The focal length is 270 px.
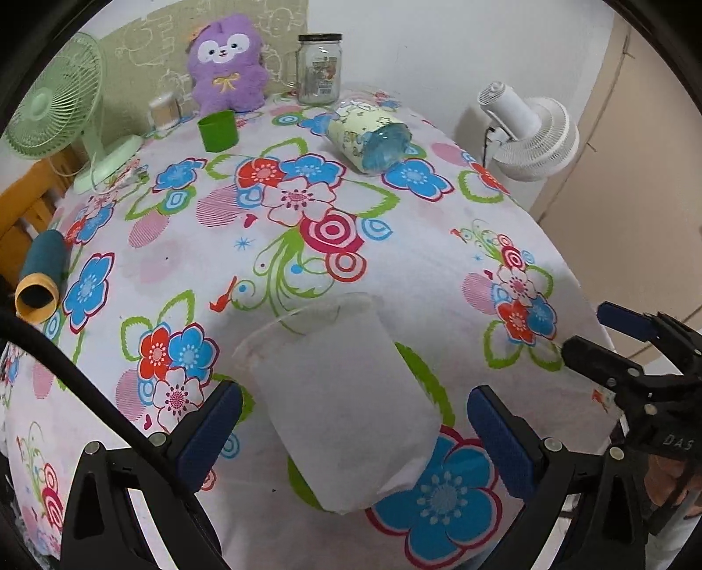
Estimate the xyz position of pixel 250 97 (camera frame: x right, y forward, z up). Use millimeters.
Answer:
(-180, 341, 364)

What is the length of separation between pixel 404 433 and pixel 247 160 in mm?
316

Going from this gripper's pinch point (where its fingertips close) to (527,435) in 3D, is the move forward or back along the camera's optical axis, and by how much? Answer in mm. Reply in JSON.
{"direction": "back", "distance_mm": 62}

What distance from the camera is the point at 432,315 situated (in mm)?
181

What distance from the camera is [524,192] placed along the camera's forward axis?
0.957 metres

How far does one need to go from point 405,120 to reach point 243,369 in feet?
1.394

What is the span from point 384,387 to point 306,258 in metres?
0.109

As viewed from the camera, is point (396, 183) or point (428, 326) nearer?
point (428, 326)

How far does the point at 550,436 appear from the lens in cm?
13.9

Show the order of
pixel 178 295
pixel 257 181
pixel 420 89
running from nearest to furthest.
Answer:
1. pixel 178 295
2. pixel 257 181
3. pixel 420 89

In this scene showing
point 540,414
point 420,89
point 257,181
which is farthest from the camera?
point 420,89

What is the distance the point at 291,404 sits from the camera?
0.480 feet

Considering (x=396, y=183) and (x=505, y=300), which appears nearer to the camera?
(x=505, y=300)

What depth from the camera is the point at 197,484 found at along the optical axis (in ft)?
0.203

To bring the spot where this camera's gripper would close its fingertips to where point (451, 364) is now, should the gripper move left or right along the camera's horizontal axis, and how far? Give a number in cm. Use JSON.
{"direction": "right", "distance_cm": 6.4}

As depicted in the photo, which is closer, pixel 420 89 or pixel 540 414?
pixel 540 414

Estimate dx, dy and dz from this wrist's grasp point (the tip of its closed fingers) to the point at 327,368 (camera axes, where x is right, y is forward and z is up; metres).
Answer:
(-0.015, 0.028, -0.003)

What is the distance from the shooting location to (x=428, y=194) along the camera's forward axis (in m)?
0.251

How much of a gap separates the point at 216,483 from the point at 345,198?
0.246 m

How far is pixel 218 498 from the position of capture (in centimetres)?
11.2

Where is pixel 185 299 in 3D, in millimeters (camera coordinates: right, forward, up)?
(-126, 174, 4)

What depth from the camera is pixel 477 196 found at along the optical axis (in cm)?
26.1

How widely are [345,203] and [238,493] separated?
239 millimetres

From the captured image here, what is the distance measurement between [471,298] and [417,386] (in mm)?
82

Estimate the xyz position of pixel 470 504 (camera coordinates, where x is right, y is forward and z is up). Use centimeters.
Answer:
(7.0, 11.9, -12.0)

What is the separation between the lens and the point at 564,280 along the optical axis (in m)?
0.213

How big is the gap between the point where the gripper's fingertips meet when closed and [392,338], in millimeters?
50
